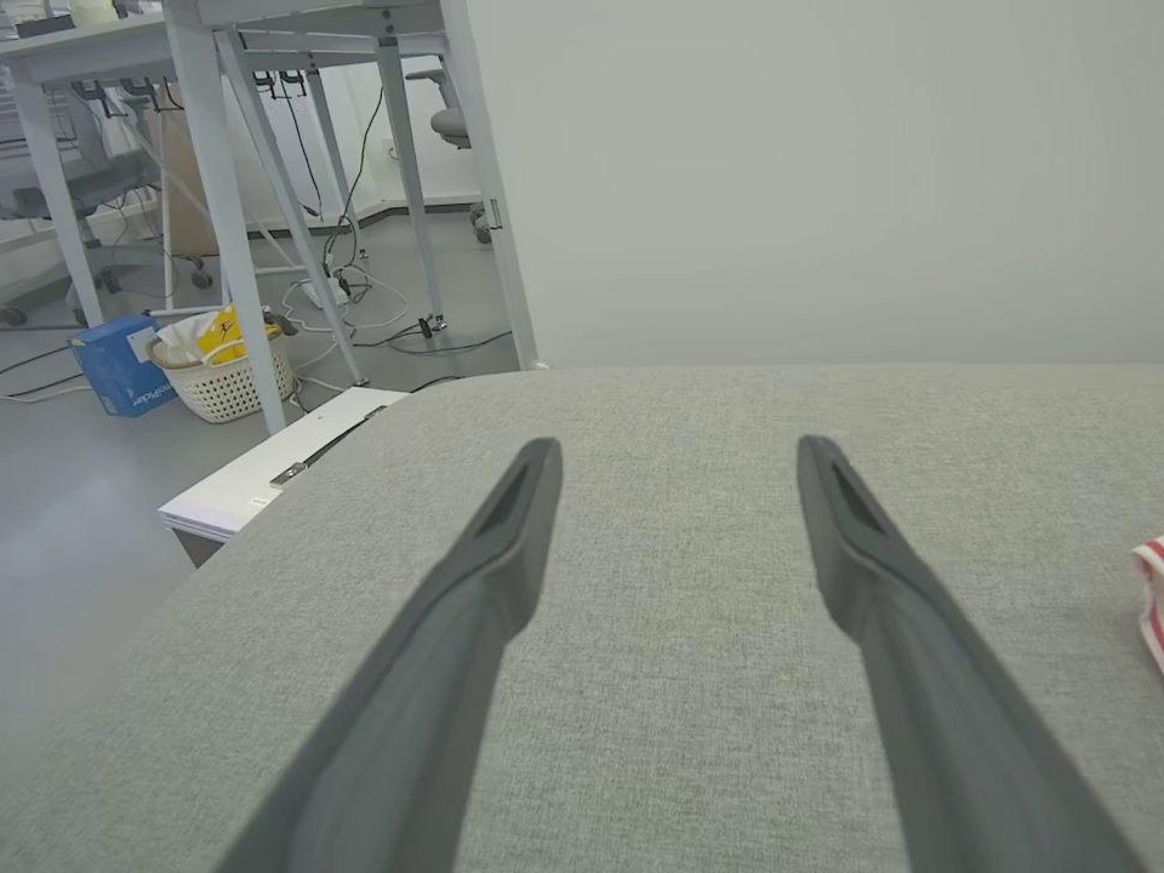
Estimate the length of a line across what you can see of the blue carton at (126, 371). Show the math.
Real span ≈ 22.1 cm
Endpoints: (108, 323), (142, 413)
Span in pixels = √((142 − 108)² + (413 − 323)²) = 96 px
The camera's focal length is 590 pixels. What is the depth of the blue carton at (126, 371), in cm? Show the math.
Depth = focal length × real span ÷ span in pixels = 590 × 22.1 ÷ 96 = 135.8 cm
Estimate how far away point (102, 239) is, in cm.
238.9
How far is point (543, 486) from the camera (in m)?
0.09
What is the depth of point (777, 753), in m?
0.21
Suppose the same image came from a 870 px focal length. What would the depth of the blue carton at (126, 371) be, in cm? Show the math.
Depth = focal length × real span ÷ span in pixels = 870 × 22.1 ÷ 96 = 200.3 cm
